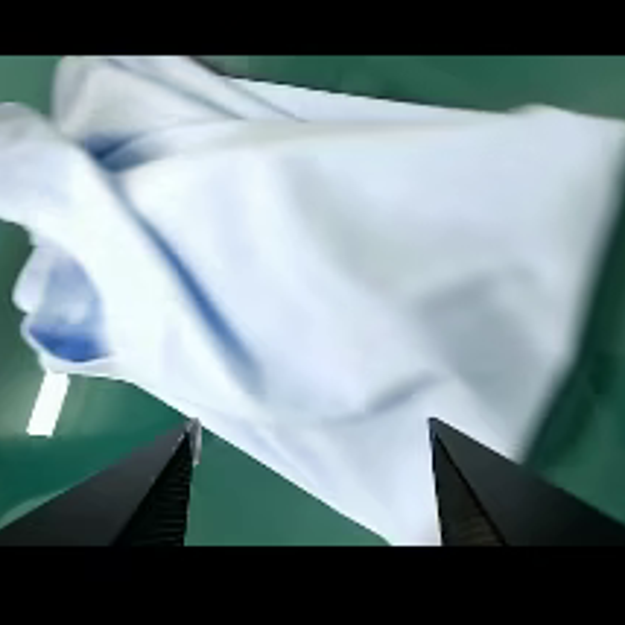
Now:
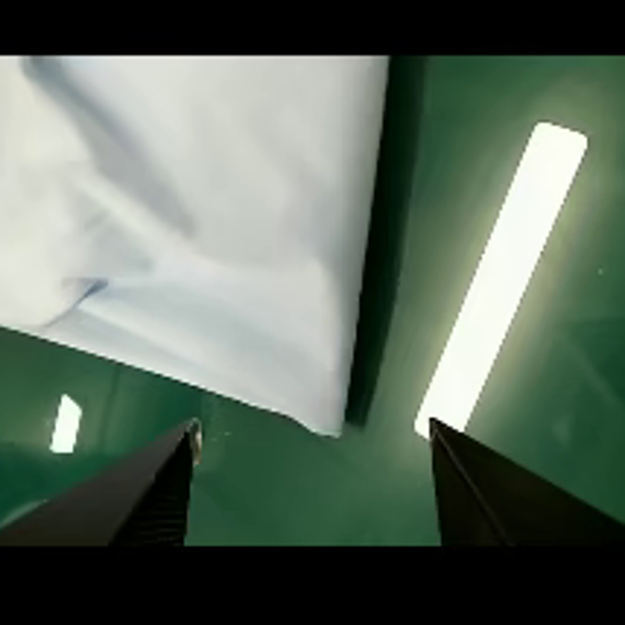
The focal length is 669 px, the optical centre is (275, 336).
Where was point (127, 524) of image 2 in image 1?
on the gripper
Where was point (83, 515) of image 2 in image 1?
on the gripper
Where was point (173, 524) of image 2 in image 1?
on the gripper
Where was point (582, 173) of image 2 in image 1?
out of view
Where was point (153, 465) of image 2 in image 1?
on the gripper
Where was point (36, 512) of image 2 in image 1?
on the gripper
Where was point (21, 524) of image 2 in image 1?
on the gripper
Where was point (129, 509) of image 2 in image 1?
on the gripper
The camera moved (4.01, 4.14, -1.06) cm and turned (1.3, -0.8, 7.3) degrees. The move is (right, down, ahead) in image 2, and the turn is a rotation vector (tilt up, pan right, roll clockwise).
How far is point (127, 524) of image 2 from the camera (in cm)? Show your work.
Same point in image 1: it moves with the camera, so can't triangulate
Depth by eye ≈ 12.0 cm
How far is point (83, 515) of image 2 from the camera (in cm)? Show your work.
Same point in image 1: it moves with the camera, so can't triangulate
Depth by eye ≈ 11.2 cm
